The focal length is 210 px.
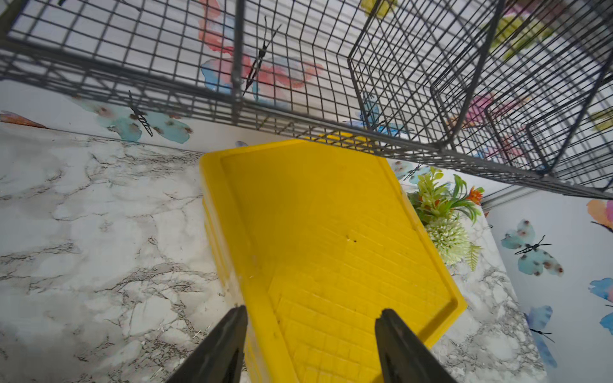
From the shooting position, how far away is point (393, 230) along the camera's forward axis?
0.690 feet

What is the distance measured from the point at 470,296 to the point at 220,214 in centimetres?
62.7

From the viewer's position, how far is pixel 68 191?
0.30 metres

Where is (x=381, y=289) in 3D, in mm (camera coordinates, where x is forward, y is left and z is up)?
(179, -60, -74)

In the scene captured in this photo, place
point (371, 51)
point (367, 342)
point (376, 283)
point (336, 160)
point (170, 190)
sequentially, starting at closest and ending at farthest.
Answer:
point (367, 342)
point (376, 283)
point (336, 160)
point (371, 51)
point (170, 190)

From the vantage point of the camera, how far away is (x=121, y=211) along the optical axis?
0.32 meters

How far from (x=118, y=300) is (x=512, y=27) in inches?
21.90

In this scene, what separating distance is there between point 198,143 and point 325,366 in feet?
1.20

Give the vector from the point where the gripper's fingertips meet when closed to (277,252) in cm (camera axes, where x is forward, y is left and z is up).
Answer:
(6.3, 2.4, 1.1)

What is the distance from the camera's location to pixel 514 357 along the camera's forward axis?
504mm

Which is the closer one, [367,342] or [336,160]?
[367,342]

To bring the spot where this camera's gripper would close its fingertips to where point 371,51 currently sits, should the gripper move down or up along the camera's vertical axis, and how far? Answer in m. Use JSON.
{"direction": "up", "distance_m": 0.202}

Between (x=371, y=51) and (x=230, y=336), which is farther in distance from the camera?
(x=371, y=51)

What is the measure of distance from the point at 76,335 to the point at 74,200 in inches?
6.50

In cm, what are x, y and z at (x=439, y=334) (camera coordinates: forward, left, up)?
(18.5, -11.3, -11.3)

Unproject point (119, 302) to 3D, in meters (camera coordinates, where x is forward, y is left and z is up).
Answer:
(0.279, 0.248, -0.131)

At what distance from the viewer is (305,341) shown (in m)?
0.14

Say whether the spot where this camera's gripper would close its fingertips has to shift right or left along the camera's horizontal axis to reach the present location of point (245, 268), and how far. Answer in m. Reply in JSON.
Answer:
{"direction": "left", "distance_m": 0.043}

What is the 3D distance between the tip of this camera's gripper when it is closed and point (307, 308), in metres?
0.06

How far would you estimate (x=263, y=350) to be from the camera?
13.2 centimetres

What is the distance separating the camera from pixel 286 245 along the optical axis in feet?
0.53

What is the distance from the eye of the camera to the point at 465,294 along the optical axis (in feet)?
1.70

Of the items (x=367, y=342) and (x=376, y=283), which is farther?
(x=376, y=283)

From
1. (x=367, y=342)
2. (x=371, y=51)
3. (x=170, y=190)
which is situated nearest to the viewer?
(x=367, y=342)

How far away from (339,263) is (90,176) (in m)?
0.39

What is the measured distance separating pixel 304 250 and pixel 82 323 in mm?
306

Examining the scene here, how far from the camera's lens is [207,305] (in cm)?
31.5
